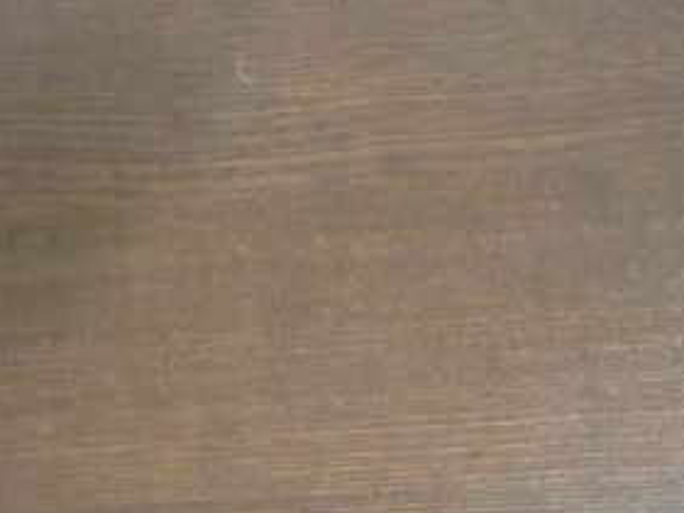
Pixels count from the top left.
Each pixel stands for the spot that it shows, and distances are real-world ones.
The vector from the spot at 196,179 to the spot at 489,480 has a length of 16 cm.
The Euclidean distance from the spot at 62,225 to the spot at 128,416 measures 8 cm.
The spot at 128,416 lies at roughly 30 cm from the camera.
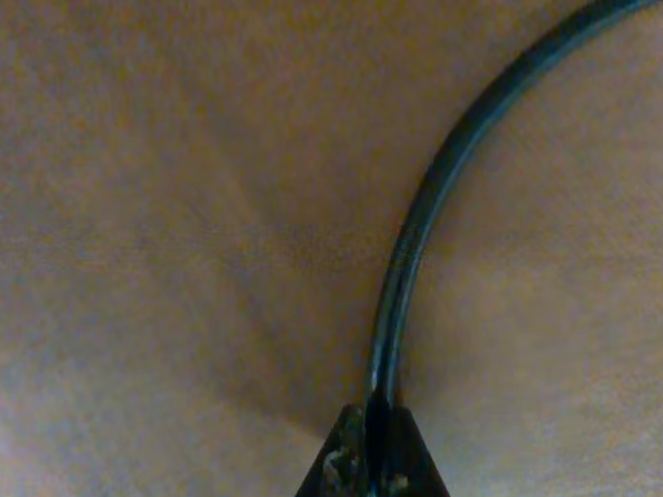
The vector from the spot at 0,134 to the spot at 73,400 has a length of 5 cm.
The Euclidean distance from the spot at 442,162 to the spot at 269,263 measures 4 cm.
The spot at 269,263 lies at roughly 10 cm from the camera.
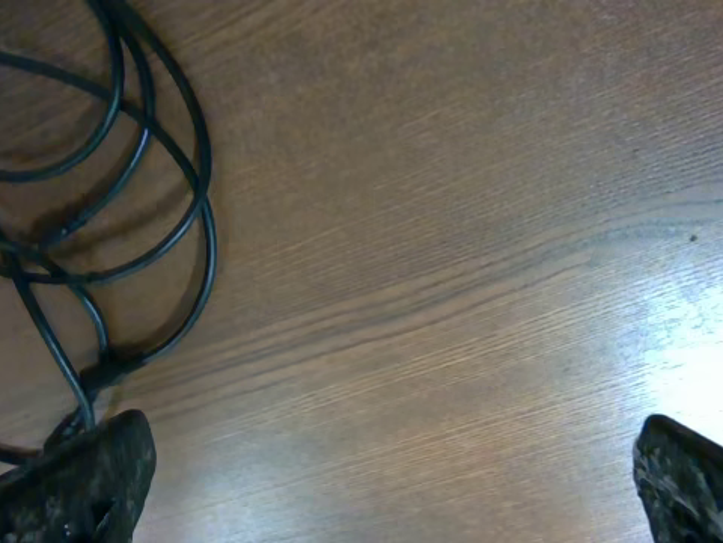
The vector from the spot at 47,219 to the spot at 627,411 has a length of 35 cm.
The Euclidean distance from the spot at 655,457 to the spot at 562,487 measures 24 cm.
The spot at 627,411 lies at roughly 27 cm from the camera.
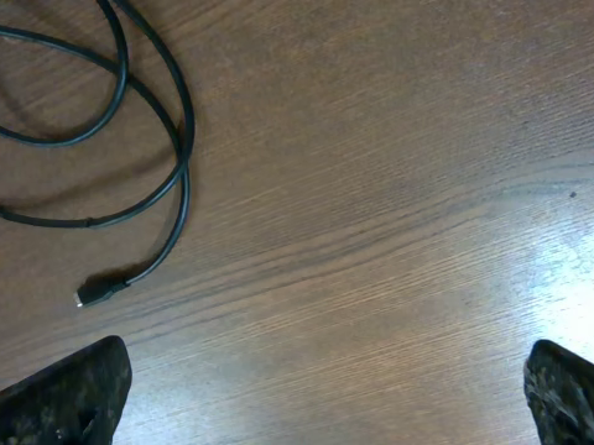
The vector from the spot at 314,163 to the spot at 418,235 has a length of 8 cm.
The Euclidean distance from the spot at 478,210 to the spot at 25,415 measures 25 cm.
The spot at 327,373 lies at roughly 30 cm from the camera.
